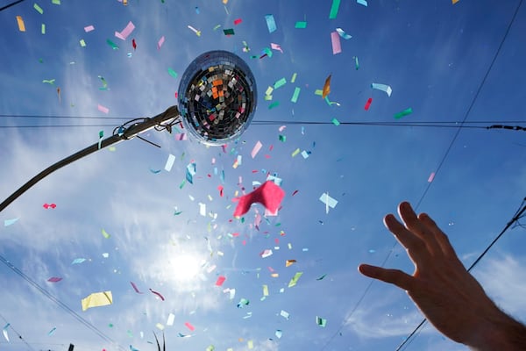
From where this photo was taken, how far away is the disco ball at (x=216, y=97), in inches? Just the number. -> 73.9
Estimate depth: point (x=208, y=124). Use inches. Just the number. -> 74.5
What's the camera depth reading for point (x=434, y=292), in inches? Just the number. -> 29.6
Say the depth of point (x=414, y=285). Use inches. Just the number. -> 29.7
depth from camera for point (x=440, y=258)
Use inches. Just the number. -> 31.0
